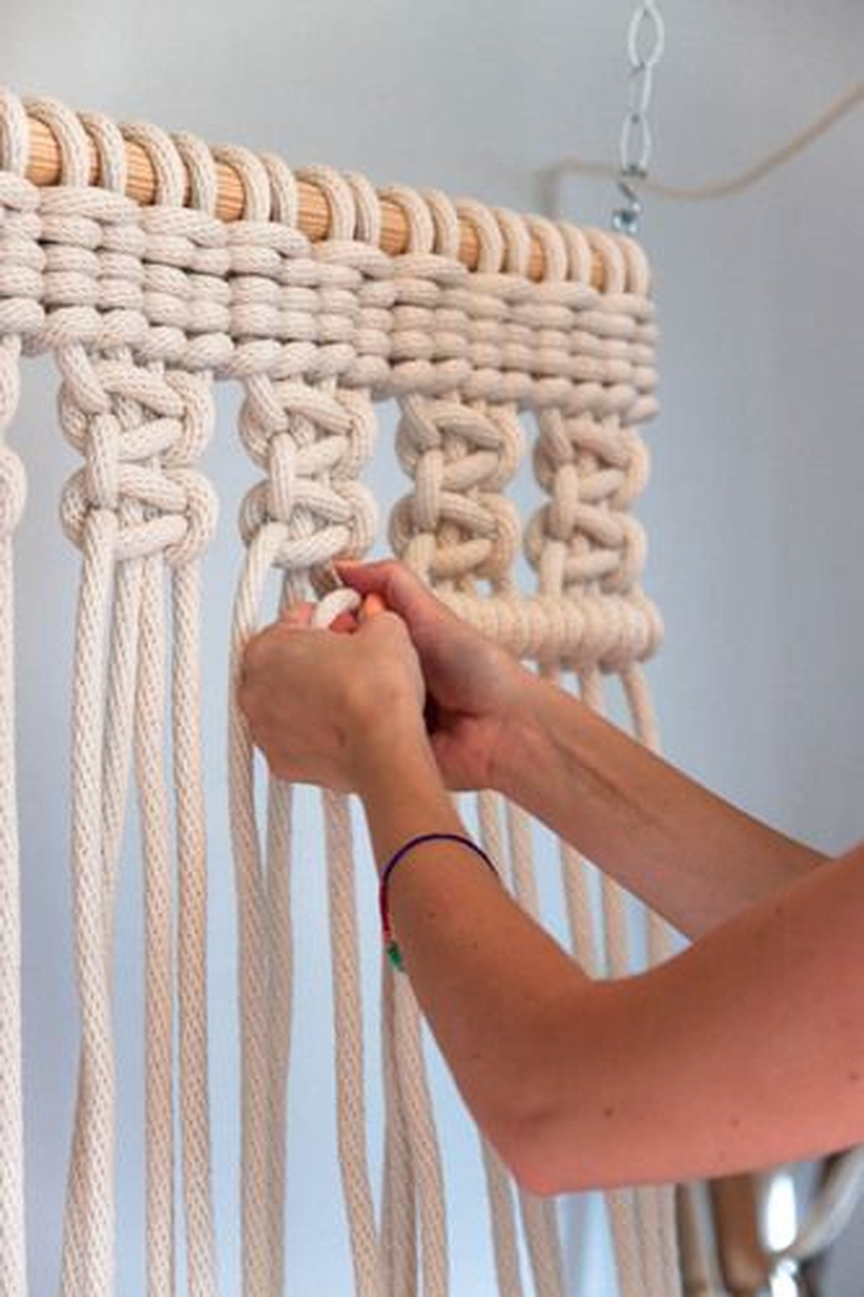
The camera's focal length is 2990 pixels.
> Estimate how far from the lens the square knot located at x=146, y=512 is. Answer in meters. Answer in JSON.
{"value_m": 1.565}
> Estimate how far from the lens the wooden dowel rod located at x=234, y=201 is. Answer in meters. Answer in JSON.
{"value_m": 1.581}
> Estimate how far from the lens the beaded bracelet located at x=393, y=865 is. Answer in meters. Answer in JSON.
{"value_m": 1.432}
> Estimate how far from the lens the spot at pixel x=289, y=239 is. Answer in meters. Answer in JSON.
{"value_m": 1.592}
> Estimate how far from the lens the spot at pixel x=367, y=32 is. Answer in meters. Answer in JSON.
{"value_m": 1.991}
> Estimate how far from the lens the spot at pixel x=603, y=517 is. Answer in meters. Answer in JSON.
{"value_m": 1.769}
